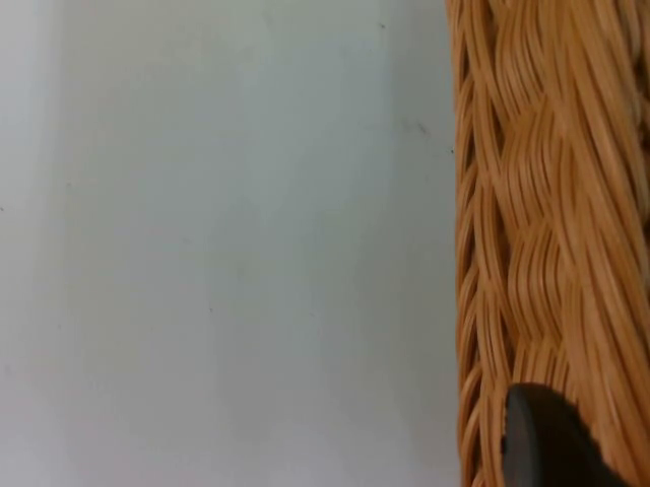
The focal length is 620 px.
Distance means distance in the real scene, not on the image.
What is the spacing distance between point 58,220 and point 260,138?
0.10 m

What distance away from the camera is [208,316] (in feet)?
0.87

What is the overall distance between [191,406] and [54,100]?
139 mm

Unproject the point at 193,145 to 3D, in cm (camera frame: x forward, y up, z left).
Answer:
(28.3, 4.9, 6.1)

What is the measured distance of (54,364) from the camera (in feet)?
0.78

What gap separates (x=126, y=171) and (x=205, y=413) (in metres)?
0.11

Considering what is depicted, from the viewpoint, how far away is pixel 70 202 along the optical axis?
0.25 m

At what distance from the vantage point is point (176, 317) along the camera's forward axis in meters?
0.26

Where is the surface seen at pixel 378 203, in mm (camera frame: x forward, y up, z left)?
(318, 26, -25)

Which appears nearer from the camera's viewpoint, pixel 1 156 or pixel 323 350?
pixel 1 156

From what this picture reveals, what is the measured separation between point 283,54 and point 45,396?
19.3 centimetres

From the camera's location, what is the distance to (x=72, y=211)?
0.25 m

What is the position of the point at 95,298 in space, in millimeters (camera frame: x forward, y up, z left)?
(249, -18, 92)

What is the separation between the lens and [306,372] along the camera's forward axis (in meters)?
0.28

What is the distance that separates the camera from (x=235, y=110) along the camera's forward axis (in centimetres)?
29.6

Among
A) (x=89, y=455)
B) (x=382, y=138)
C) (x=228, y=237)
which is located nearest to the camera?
(x=89, y=455)

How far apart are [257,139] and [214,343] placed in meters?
0.10

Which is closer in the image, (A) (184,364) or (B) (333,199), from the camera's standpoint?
(A) (184,364)

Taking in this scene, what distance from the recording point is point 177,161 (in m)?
0.28

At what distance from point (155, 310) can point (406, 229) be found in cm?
13.3

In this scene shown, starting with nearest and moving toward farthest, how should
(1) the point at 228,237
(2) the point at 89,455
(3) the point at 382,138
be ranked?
(2) the point at 89,455
(1) the point at 228,237
(3) the point at 382,138

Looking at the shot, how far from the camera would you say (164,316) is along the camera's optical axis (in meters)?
0.26
